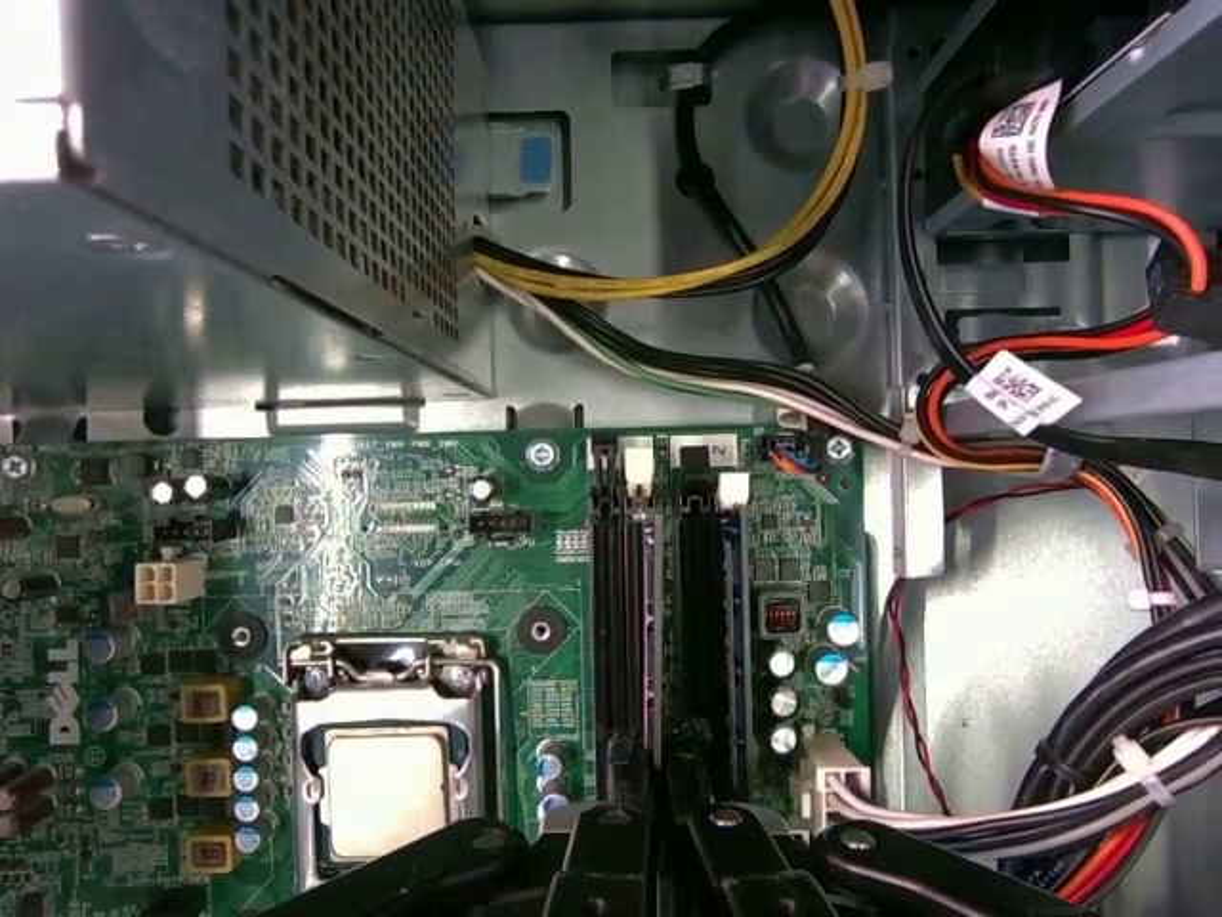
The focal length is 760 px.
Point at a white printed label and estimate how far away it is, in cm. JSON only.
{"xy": [1012, 390], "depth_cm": 11.5}
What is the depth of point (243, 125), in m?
0.07
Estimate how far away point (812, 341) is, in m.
0.20
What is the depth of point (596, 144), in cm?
19.7
